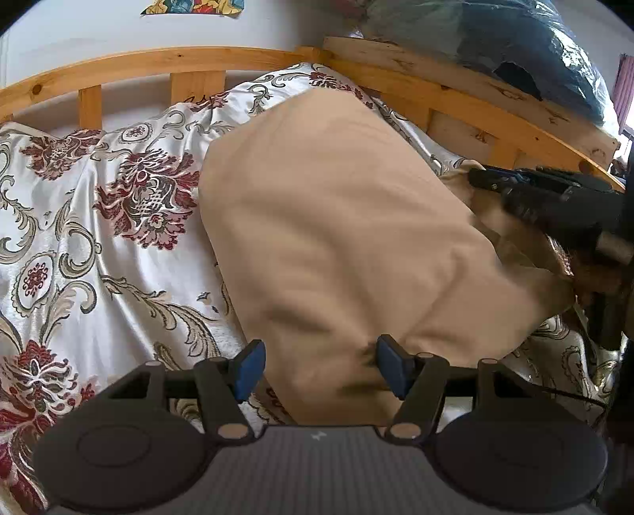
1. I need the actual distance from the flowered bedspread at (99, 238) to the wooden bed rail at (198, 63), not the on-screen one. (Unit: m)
About 0.432 metres.
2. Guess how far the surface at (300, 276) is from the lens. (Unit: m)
About 0.169 metres.
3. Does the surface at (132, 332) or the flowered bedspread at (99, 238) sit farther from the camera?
The flowered bedspread at (99, 238).
